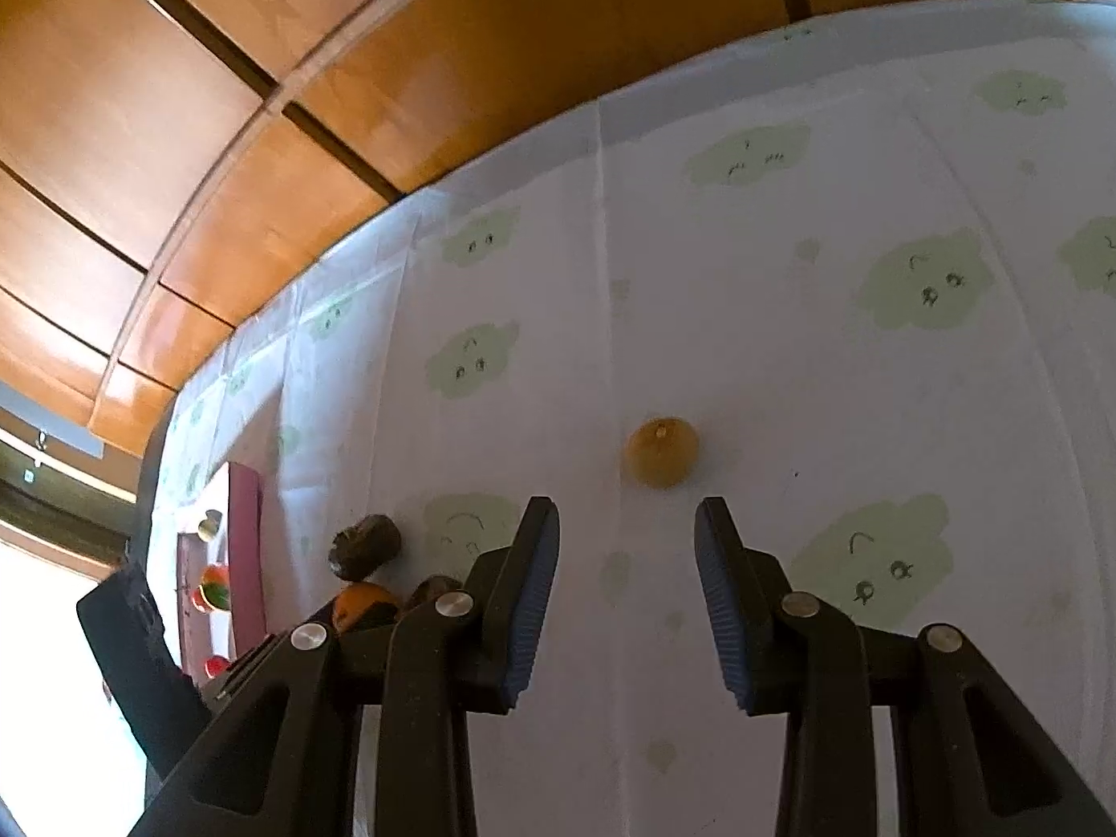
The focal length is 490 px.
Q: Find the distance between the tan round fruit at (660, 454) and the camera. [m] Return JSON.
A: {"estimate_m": 0.178}
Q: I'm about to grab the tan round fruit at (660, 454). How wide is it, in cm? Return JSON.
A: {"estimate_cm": 2.8}
